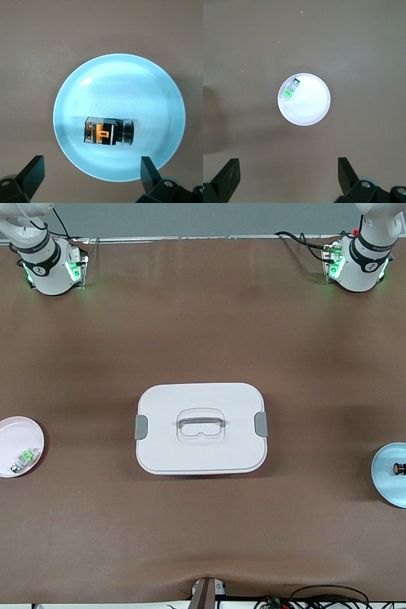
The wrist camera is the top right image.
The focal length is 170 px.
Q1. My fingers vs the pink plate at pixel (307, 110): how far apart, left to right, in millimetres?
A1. It comes to 43 millimetres to the right.

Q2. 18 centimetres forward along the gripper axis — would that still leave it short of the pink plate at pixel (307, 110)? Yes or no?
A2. Yes

